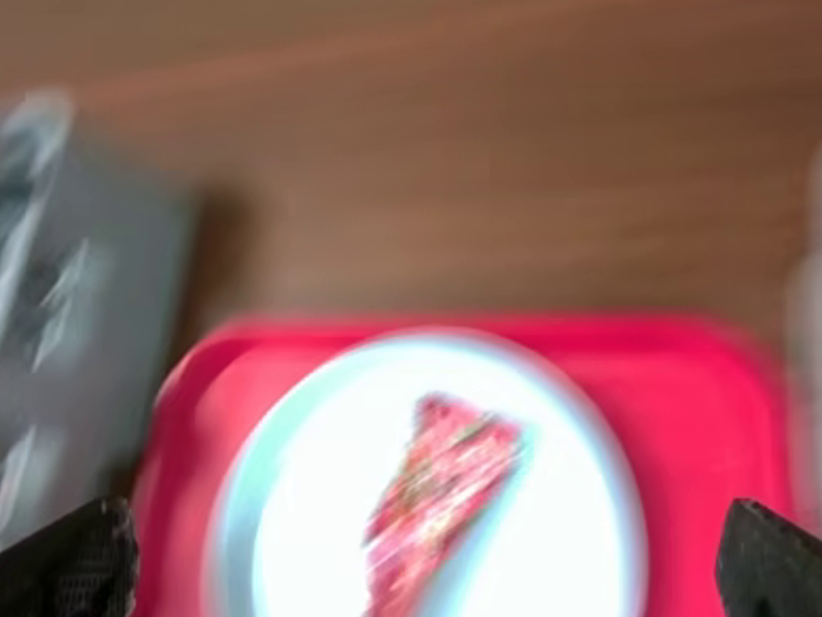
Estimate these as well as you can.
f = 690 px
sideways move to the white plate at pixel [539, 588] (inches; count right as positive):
1.8
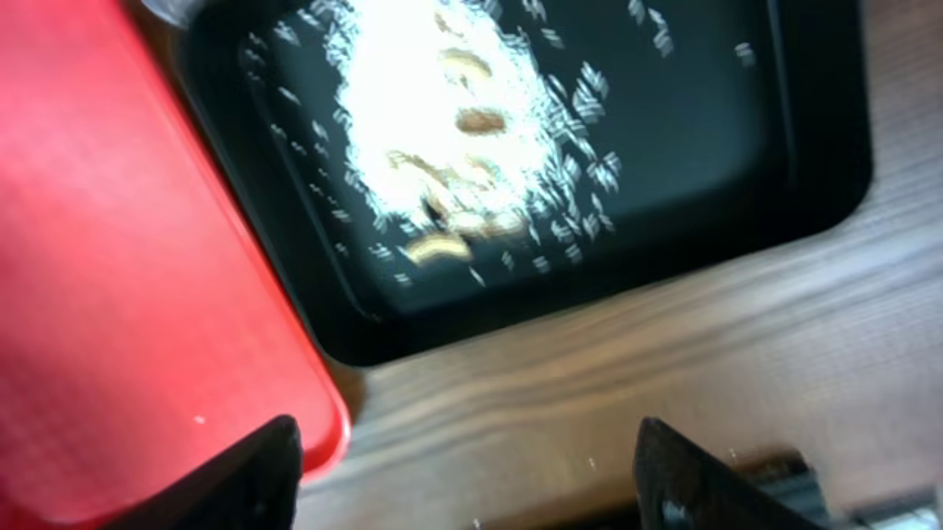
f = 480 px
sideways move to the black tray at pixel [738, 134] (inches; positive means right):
5.2
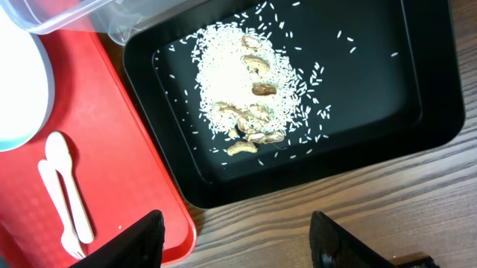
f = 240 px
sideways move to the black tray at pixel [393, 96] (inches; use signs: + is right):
6.1
